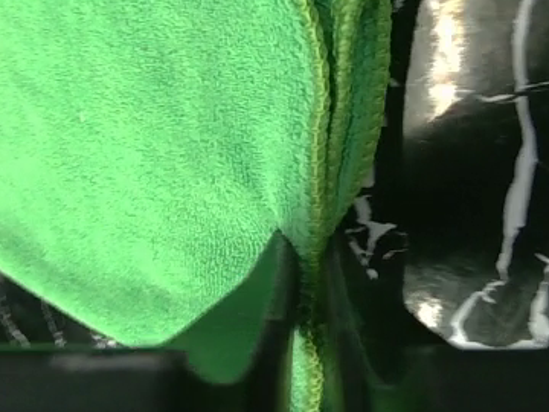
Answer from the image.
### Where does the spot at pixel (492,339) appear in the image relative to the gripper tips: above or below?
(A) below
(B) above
A

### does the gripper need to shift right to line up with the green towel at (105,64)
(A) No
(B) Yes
A

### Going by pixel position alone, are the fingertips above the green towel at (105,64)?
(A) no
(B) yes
A

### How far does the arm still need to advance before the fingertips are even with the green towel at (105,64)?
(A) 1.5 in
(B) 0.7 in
A

